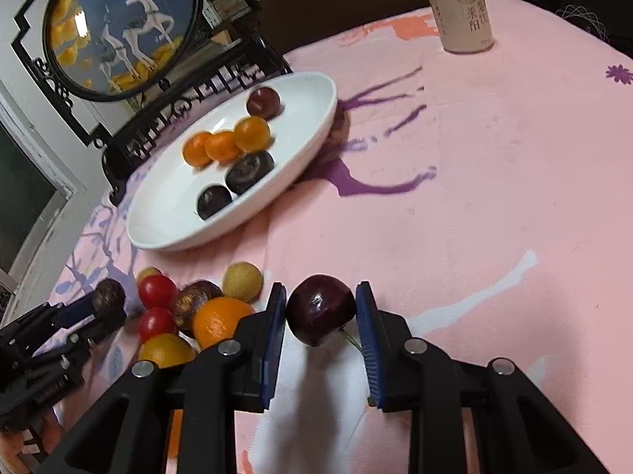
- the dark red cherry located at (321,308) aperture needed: 3.1 cm
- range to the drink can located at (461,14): 23.0 cm
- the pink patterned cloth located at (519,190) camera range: 14.0 cm
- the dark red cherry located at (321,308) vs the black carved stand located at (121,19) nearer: the dark red cherry
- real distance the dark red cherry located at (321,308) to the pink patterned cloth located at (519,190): 12.6 cm
